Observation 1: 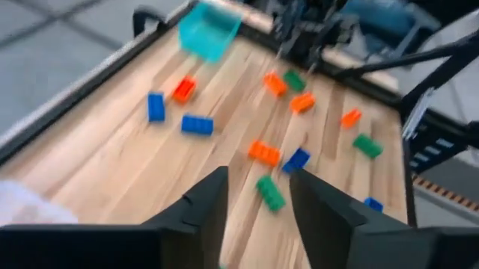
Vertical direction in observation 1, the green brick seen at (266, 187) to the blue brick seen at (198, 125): up.
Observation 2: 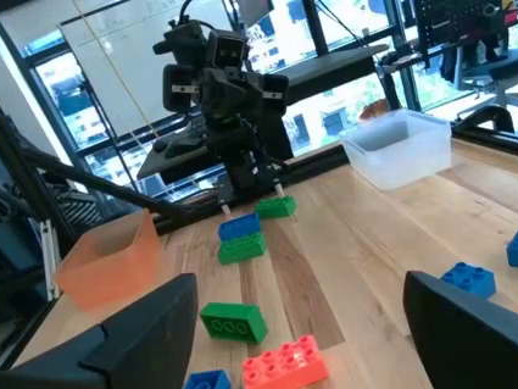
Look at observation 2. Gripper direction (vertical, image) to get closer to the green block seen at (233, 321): down.
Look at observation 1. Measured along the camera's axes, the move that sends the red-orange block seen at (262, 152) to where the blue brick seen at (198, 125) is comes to 13.0 centimetres left, 5.5 centimetres up and 0.4 centimetres back.
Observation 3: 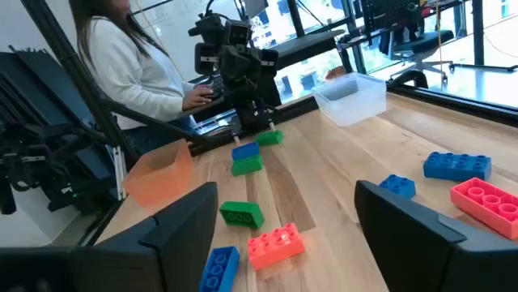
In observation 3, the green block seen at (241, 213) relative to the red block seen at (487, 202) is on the left.
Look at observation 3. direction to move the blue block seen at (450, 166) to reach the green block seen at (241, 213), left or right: left
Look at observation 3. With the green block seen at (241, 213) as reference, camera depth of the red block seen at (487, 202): closer.
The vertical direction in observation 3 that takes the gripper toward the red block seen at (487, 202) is down.
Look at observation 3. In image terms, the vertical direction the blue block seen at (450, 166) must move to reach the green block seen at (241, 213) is down.
